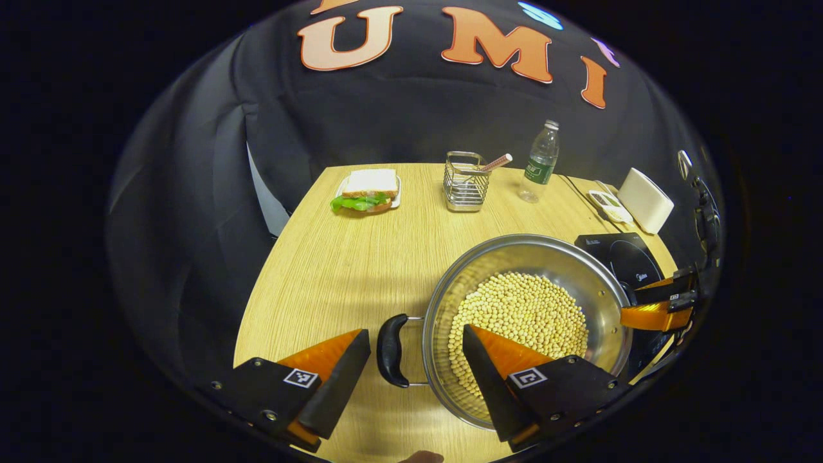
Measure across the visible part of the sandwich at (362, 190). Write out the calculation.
Physical size ≈ 9.3 cm
Edge pixels: (342, 190), (398, 190)
Apparent size = 398 − 342 = 56 px
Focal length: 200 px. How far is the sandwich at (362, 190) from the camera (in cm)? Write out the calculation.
Distance = focal length × physical size ÷ apparent size = 200 × 9.3 ÷ 56 = 33.2 cm
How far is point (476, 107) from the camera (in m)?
0.413
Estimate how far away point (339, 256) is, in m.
0.269
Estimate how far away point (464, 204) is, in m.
0.338
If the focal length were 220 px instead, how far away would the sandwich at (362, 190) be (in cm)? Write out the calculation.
Distance = focal length × physical size ÷ apparent size = 220 × 9.3 ÷ 56 = 36.5 cm
